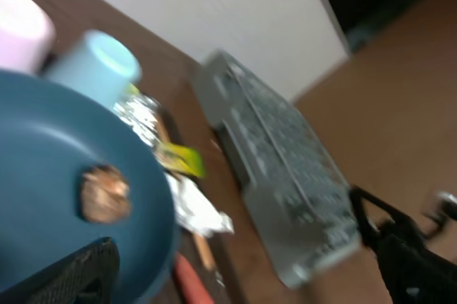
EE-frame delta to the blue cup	14.2cm left, 3.0cm up, 19.3cm forward
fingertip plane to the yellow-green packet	26.4cm
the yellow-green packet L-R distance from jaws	9.7cm left
